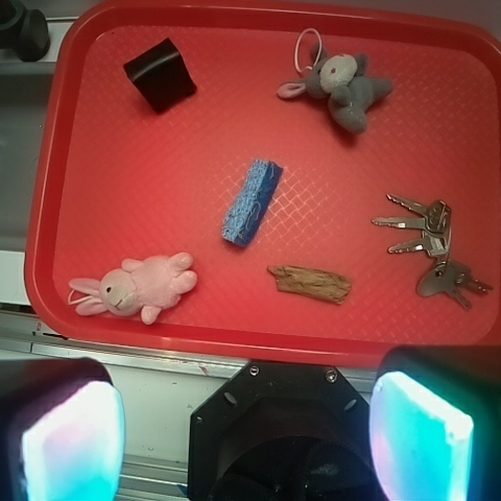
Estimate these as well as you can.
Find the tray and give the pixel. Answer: 158,198
